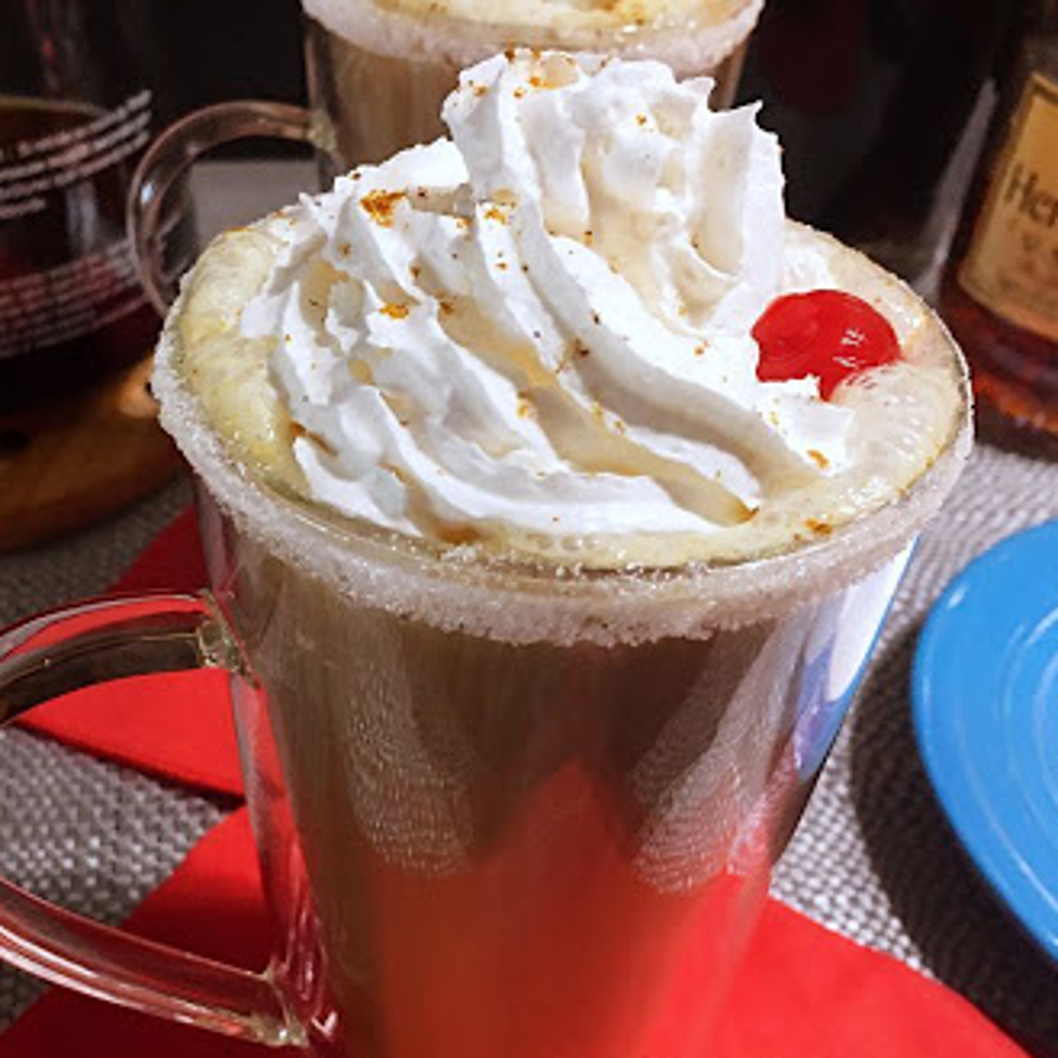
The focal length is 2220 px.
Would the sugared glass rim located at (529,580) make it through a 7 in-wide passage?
Yes.

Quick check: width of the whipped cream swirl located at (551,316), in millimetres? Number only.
68

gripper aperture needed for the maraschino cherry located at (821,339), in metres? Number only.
0.017

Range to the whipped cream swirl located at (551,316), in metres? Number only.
0.254

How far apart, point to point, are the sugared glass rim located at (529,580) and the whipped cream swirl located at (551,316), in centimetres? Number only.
3.6

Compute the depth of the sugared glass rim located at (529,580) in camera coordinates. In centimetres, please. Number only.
23.5

